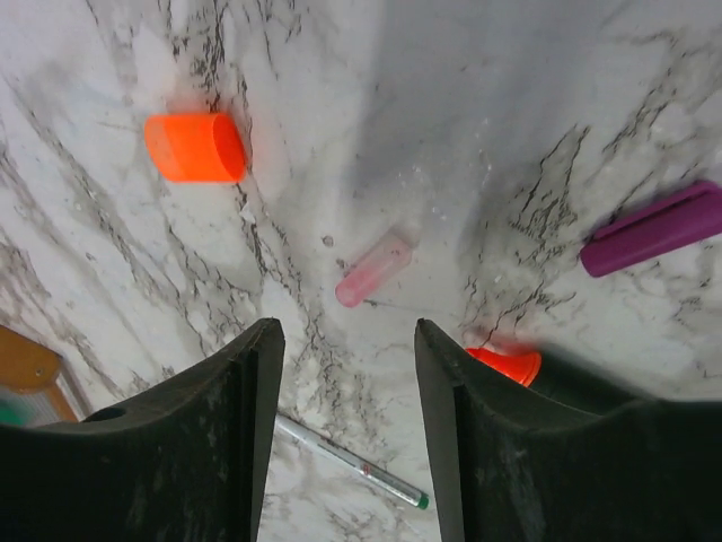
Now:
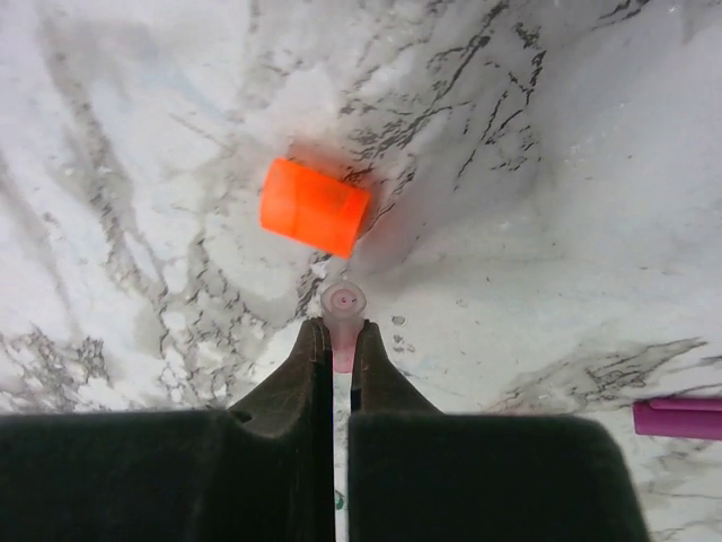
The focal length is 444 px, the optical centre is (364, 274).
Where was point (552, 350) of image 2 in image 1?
[463, 213]
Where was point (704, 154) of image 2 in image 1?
out of view
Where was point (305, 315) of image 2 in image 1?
[266, 270]
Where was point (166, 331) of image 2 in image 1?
[199, 335]
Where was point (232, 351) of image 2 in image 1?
hidden
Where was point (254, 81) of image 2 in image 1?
[120, 63]
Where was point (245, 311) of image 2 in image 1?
[230, 287]
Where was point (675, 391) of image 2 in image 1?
[612, 210]
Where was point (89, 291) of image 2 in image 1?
[140, 317]
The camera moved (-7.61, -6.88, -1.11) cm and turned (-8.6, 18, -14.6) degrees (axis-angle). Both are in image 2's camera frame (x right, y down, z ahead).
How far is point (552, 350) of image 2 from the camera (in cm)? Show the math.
Match in image 1: (463, 213)
Lens distortion: small
With the camera's turn undone = (463, 213) rotated by (8.6, -18, 14.6) degrees = (345, 155)
Shift in x = 345 − 552 = -207 px
Pixels from centre = 345 − 364 = -19 px
Depth = (focal length × move right − pixels from centre × move ahead) ÷ shift = (444 × (-7.61) − (-19) × (-1.11)) ÷ (-207) = (-3378.84 − 21.09) ÷ (-207) = -3399.93 ÷ (-207) = 16.4 cm
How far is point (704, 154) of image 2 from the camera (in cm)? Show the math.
Match in image 1: out of view, so can't triangulate
Estimated depth ≈ 10.3 cm
